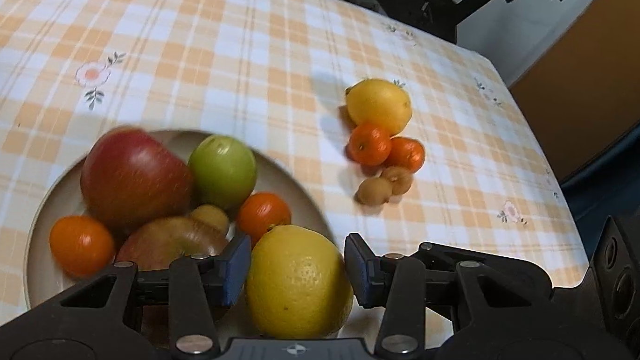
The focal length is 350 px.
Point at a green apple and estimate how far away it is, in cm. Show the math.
Position in the image: (223, 169)
Edge pixels: (188, 160), (254, 186)
Size in the image = √((254 − 188)² + (186 − 160)²) = 71 px
Physical size ≈ 4.5 cm
Distance = focal length × physical size ÷ size in the image = 350 × 4.5 ÷ 71 = 22.2 cm
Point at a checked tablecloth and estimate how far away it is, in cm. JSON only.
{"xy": [163, 30], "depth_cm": 31.6}
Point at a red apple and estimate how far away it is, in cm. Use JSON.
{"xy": [135, 179], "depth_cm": 16.5}
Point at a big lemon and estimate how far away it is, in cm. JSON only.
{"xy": [301, 285], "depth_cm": 13.9}
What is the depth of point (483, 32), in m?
1.26
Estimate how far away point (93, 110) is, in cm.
23.9
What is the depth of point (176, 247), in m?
0.15
